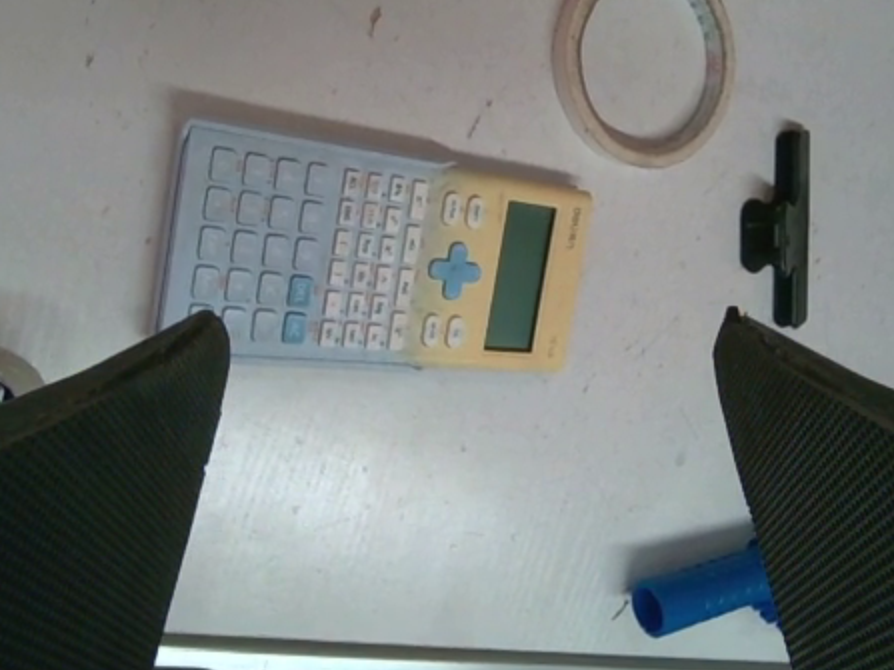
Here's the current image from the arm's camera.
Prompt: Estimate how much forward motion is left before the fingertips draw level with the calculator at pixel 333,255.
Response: About 0.089m, forward only.

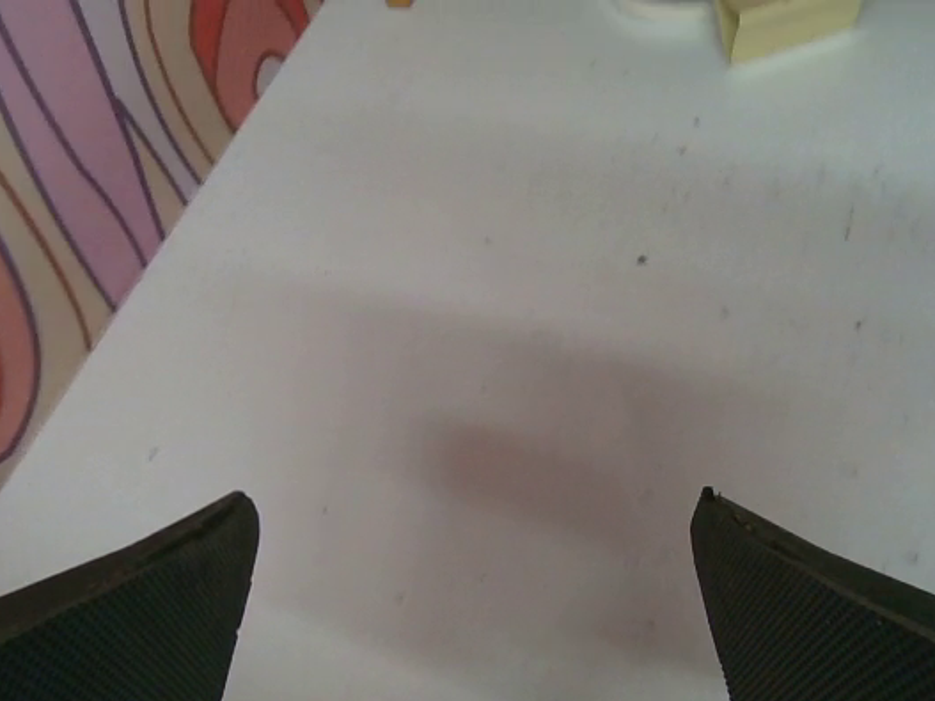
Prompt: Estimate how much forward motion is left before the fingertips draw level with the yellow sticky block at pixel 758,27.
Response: About 0.209m, forward only.

